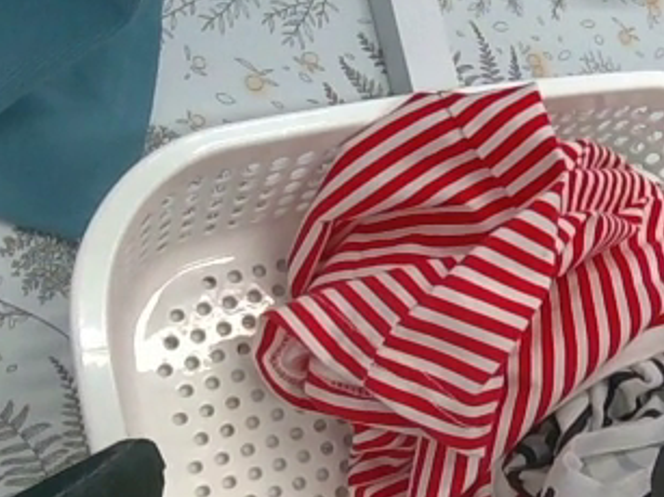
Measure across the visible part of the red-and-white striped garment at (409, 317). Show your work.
True span: about 12.7 cm
Edge pixels: (294, 243), (551, 410)
Span in the image = sqrt((551 - 294)^2 + (410 - 243)^2) = 306 px
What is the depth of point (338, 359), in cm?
31.6
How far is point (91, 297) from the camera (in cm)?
26.6
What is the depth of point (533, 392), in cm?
33.4
